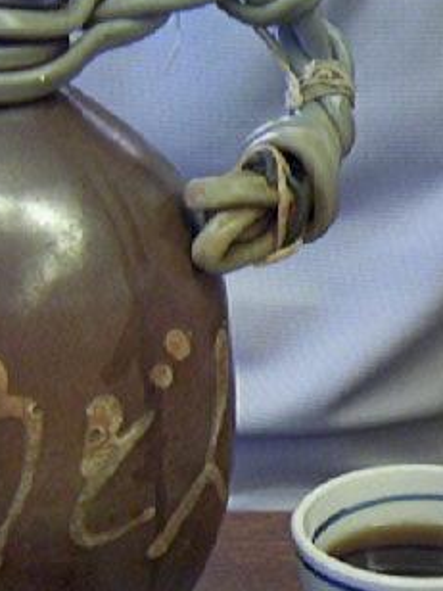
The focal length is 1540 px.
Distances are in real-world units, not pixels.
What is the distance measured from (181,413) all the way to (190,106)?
1.63 feet

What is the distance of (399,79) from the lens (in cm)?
116

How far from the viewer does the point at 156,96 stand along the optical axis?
1.17m

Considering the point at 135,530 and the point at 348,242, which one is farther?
the point at 348,242

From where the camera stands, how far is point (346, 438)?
1.16 m

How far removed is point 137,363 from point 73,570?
0.10m

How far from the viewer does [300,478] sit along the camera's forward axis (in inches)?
45.6

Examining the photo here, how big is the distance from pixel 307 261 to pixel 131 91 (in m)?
0.18

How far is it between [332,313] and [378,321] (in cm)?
3

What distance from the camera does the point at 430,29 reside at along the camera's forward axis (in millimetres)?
1153

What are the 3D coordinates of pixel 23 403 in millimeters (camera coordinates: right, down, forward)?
(-86, 47, 668)

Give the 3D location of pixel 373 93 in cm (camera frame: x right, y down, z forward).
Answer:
(11, -15, 116)

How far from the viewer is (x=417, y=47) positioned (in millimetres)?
1157

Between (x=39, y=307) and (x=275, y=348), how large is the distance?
1.62 ft

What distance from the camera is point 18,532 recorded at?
686 mm

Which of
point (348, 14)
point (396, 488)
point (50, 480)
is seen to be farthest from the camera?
point (348, 14)

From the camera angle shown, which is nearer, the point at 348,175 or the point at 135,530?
the point at 135,530

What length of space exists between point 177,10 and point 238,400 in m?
0.48

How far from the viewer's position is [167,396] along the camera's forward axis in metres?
0.70

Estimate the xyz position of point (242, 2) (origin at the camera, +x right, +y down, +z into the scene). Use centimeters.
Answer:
(1, -14, 75)

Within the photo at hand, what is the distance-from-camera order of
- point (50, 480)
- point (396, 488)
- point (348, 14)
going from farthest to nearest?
point (348, 14) → point (396, 488) → point (50, 480)

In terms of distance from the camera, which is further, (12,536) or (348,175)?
(348,175)

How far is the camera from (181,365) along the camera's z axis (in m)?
0.70
